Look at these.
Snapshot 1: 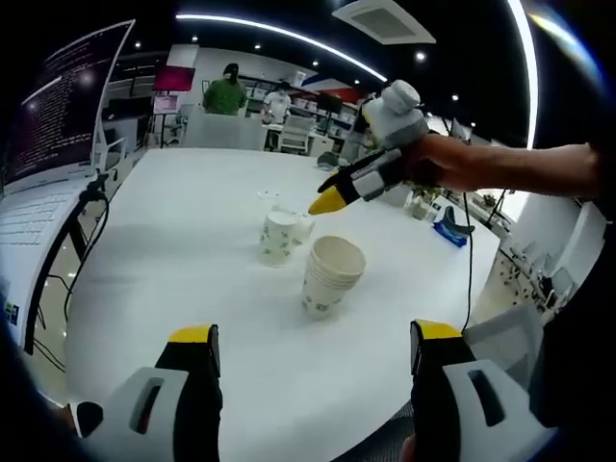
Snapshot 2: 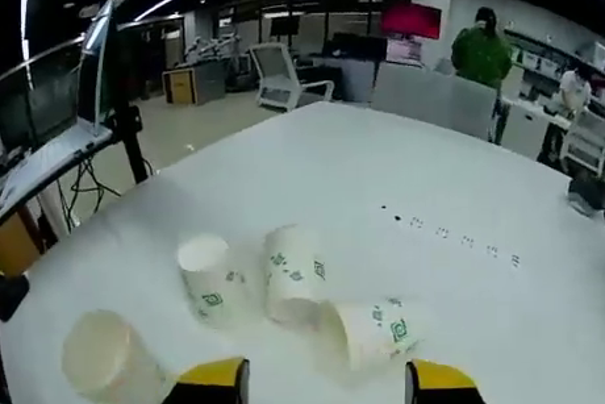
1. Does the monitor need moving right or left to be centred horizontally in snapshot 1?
right
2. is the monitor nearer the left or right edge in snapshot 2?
right
